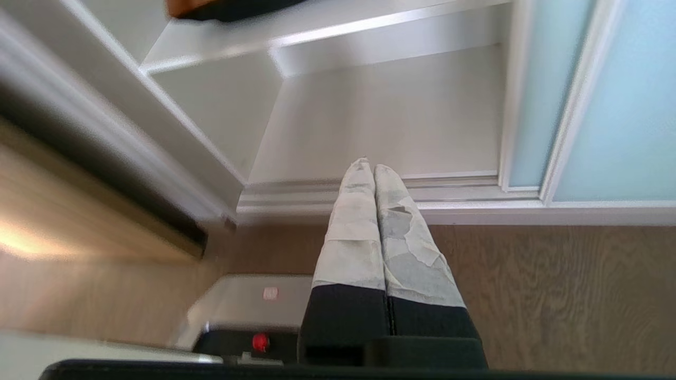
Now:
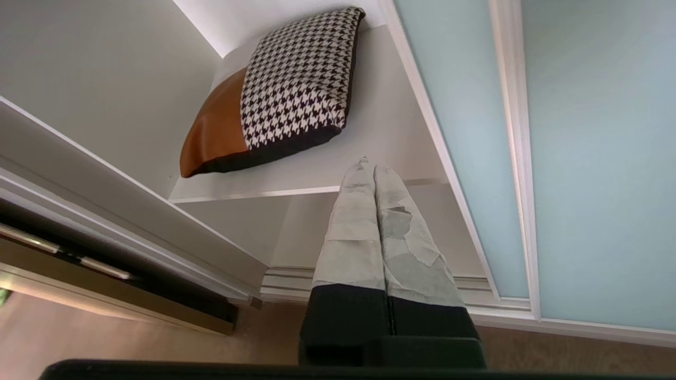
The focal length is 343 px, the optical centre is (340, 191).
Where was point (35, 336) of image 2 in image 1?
out of view
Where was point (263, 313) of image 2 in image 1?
[237, 236]
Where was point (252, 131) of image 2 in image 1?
out of view
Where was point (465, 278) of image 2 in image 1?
[472, 177]
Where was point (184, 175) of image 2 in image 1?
[172, 14]
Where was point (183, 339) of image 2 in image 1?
[140, 273]
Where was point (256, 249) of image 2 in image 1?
[234, 159]
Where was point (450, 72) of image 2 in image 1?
out of view
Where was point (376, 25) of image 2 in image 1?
out of view
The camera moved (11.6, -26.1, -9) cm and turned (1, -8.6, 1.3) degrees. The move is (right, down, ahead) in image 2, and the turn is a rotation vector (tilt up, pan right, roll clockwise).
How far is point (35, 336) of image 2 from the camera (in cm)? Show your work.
Match in image 1: out of view, so can't triangulate
Estimated depth ≈ 174.7 cm
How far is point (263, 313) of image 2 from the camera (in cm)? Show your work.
Match in image 1: (237, 236)
Lens distortion: small
With the camera's turn undone = (237, 236) rotated by (-1, 8.6, -1.3) degrees = (292, 242)
Parallax in y = 242 − 313 = -71 px
Pixels from centre = 242 − 191 = 51 px
Depth = (focal length × move down − pixels from centre × move ahead) ÷ parallax = (343 × (-26.1) − 51 × (-9)) ÷ (-71) = (-8952.3 − (-459)) ÷ (-71) = -8493.3 ÷ (-71) = 119.6 cm
